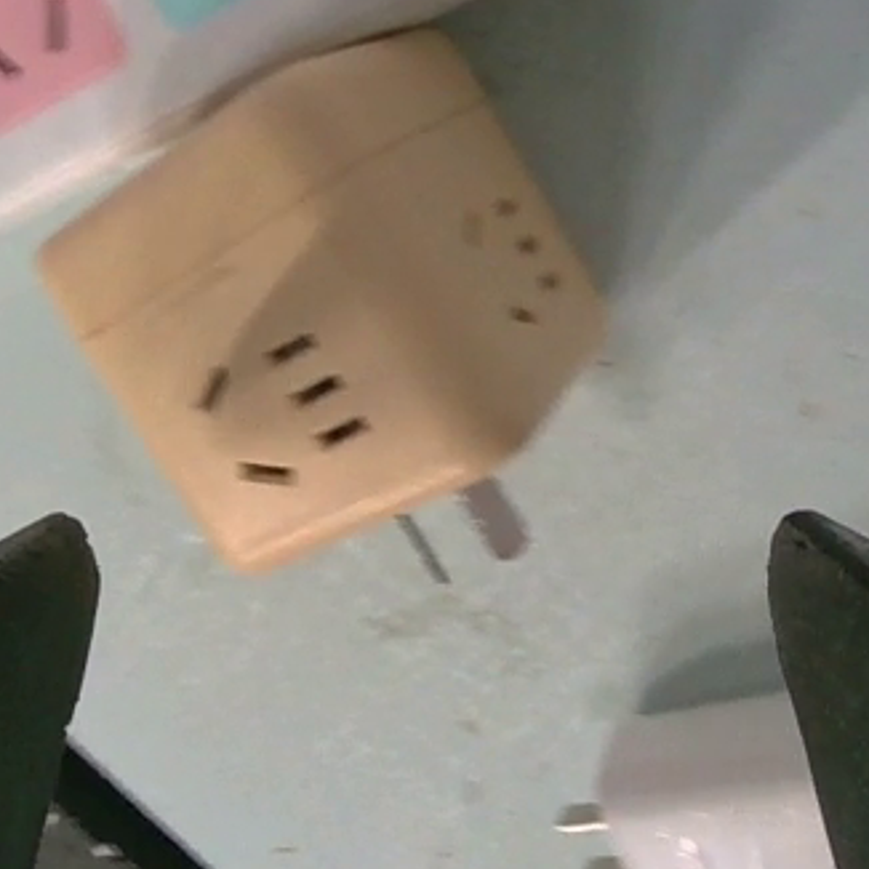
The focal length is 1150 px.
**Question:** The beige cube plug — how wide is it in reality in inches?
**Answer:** 2.7 inches.

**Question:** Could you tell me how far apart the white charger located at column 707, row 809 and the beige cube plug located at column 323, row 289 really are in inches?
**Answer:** 4.4 inches.

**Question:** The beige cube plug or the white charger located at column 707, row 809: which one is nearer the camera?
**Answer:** The beige cube plug.

